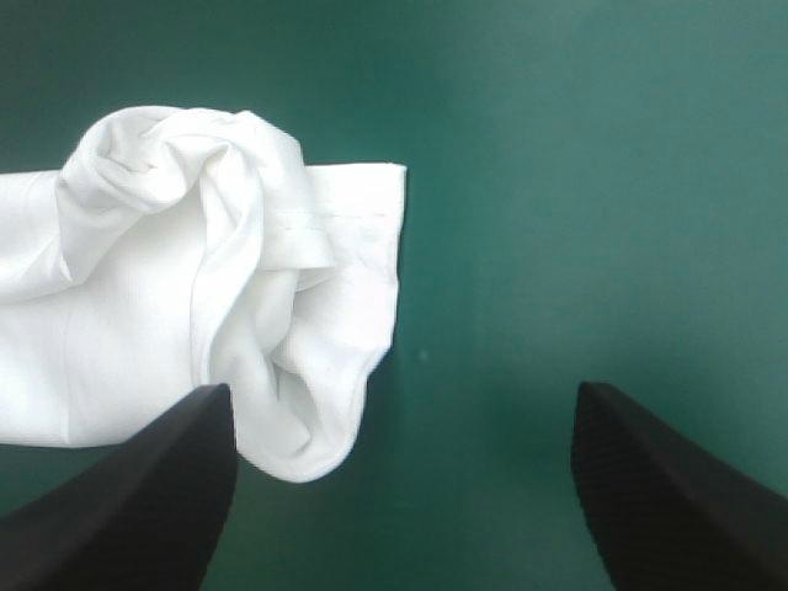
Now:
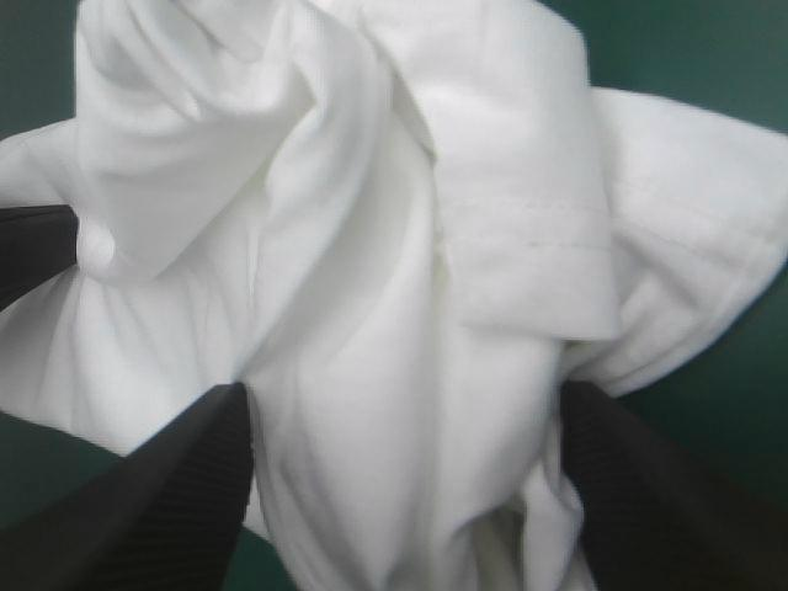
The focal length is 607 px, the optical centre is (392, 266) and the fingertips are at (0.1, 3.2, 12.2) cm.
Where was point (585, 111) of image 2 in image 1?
[304, 175]
